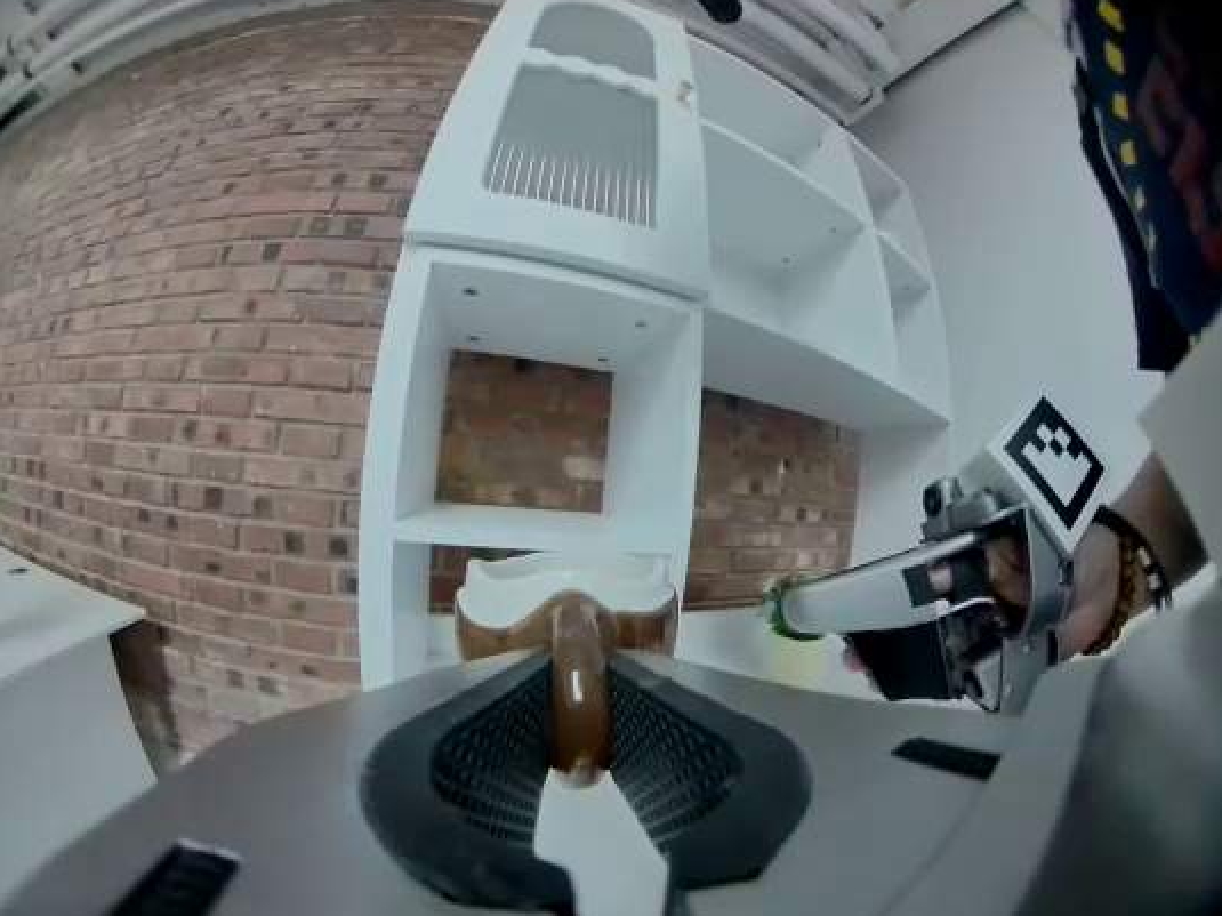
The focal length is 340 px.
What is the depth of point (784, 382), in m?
0.513
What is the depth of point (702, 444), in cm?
69.0
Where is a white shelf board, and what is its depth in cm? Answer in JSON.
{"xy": [460, 526], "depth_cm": 27.0}
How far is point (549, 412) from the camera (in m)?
0.597
